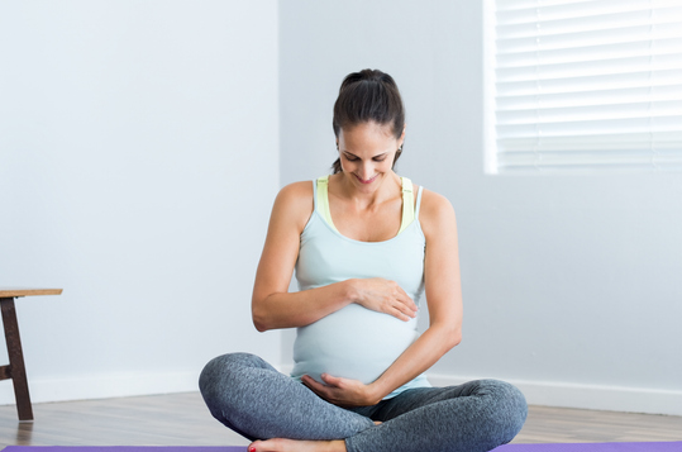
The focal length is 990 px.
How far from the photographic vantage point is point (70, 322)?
358 centimetres

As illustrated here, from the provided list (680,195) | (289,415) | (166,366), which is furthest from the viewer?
(166,366)

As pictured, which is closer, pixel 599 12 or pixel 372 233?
pixel 372 233

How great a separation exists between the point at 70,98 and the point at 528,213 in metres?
1.70

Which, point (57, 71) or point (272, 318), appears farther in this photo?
point (57, 71)

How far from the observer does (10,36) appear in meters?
3.45

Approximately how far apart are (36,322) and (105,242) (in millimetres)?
386

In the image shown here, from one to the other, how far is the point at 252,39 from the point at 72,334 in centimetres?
140

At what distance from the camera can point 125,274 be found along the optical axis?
3.73m

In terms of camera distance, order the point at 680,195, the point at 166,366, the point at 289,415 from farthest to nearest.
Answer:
the point at 166,366, the point at 680,195, the point at 289,415

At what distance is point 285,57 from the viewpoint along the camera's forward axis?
13.6 feet

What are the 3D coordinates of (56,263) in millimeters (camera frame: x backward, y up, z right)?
(-3544, -135, -1012)

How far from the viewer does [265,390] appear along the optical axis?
1.97 metres

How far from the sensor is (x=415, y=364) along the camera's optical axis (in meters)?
2.10

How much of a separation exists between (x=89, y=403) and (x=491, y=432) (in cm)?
192

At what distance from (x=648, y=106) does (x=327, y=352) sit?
180cm

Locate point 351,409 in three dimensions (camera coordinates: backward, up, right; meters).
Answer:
(-2.18, -0.40, 0.02)

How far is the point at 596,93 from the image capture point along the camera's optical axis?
349cm

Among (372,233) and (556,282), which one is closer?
(372,233)

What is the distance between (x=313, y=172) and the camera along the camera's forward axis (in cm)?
406

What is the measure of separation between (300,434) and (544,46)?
206cm

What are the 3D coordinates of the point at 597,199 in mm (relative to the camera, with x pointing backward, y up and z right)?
(-3376, 91, 878)

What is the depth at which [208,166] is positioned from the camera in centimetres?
395
